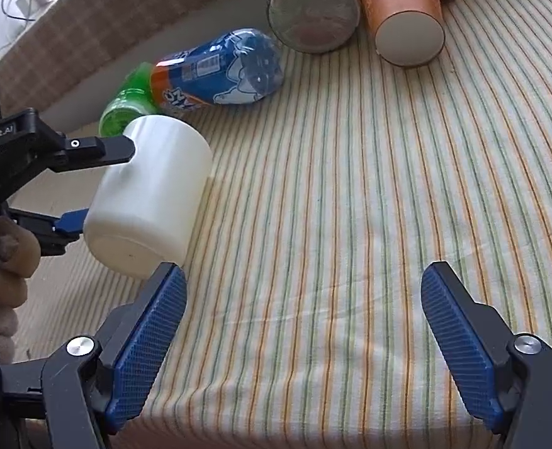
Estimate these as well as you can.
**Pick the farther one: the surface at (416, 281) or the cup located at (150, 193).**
The cup located at (150, 193)

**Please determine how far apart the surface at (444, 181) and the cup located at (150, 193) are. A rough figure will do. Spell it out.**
Seventeen centimetres

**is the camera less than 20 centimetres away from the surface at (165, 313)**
Yes

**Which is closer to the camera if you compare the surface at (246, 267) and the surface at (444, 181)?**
The surface at (444, 181)

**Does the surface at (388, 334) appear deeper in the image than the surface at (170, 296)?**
Yes

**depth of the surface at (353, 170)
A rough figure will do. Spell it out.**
Twenty-three centimetres

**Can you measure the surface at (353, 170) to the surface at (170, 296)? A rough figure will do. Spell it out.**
Fifteen centimetres

